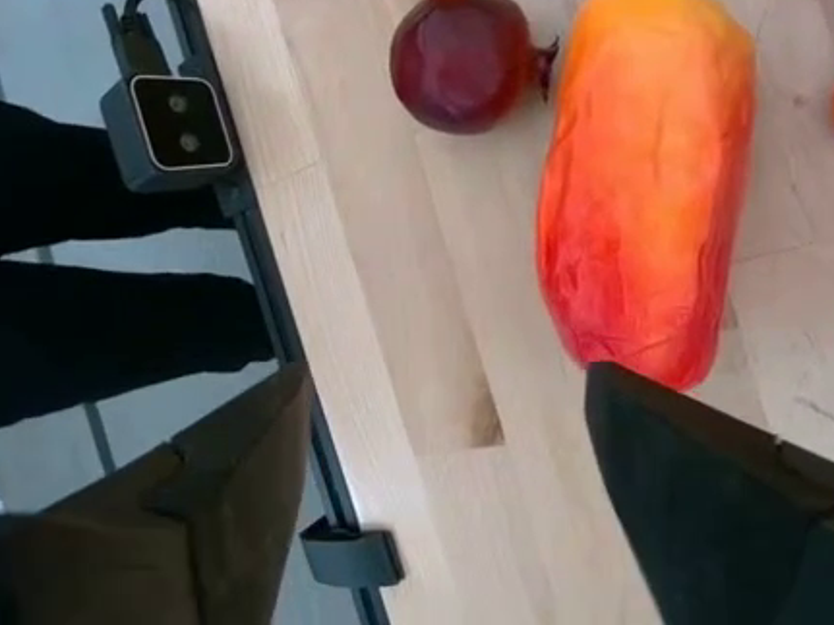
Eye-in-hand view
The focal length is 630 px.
Question: Is the long orange-red fruit less than 0.04 metres from the gripper's fingertips? Answer in JSON.
Answer: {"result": false}

Question: Side of the dark red ball with respect to the end effector: left or right? Answer in JSON.
Answer: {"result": "right"}

Question: vertical offset, wrist-cam image, gripper line to the dark red ball
(in metres) Answer in JSON. Count down as positive.
Answer: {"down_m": -0.052}

Question: If we only count the gripper's forward direction, how far is the dark red ball from the fingertips in metres? Answer in JSON.
Answer: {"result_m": 0.107}

